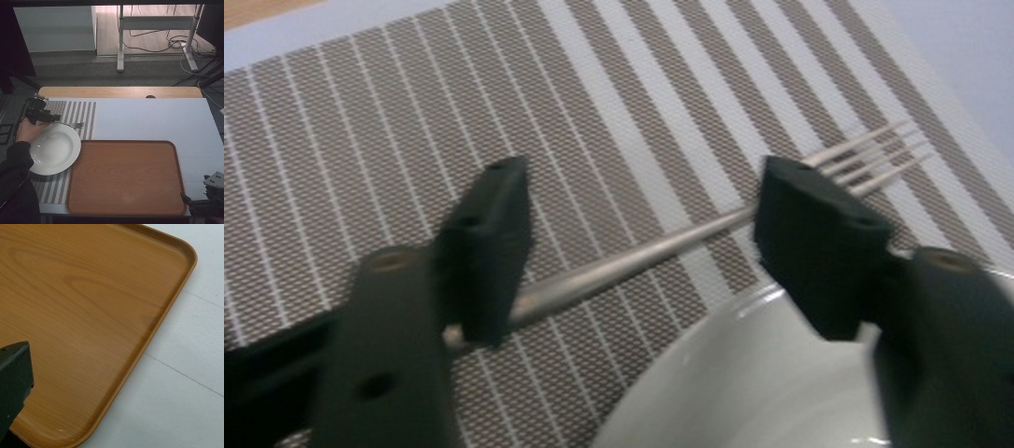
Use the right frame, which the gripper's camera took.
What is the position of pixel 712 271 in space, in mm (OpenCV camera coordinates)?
(34, 17, 148)

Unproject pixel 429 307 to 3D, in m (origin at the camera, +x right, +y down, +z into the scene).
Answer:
(-0.030, 0.013, 0.064)

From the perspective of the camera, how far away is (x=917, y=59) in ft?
0.61

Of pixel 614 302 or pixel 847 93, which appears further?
pixel 847 93

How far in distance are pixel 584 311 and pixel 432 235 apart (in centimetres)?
5.9

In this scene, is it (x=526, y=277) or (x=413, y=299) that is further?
(x=526, y=277)

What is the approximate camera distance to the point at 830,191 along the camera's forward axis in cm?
8.7

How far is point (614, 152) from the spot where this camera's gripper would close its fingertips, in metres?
0.06

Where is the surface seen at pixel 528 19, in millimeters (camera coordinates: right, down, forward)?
(-39, -88, 173)

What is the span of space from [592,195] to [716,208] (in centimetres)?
4.8

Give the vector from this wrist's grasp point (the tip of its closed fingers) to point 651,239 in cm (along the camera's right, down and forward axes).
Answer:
(0.7, 1.0, 4.2)

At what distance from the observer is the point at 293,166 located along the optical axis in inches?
5.63

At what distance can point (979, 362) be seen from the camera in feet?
0.18

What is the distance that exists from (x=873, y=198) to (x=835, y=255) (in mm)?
103

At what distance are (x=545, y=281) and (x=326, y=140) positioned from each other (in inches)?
3.80

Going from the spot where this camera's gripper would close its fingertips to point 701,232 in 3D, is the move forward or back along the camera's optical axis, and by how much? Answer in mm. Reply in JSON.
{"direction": "forward", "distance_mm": 44}

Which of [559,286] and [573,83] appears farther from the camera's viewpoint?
[573,83]

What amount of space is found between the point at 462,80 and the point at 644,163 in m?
0.08

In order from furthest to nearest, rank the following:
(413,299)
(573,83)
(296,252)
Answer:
(573,83)
(296,252)
(413,299)

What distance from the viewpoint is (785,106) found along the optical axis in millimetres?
172

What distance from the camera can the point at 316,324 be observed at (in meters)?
0.07

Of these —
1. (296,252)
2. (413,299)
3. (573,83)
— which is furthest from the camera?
(573,83)

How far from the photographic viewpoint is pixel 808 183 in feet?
0.30

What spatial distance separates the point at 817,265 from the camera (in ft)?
0.28

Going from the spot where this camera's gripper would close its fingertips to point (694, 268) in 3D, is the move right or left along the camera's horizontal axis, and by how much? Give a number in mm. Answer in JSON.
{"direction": "right", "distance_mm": 23}

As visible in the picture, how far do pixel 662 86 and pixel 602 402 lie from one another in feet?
0.41

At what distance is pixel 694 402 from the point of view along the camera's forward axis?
0.343 feet
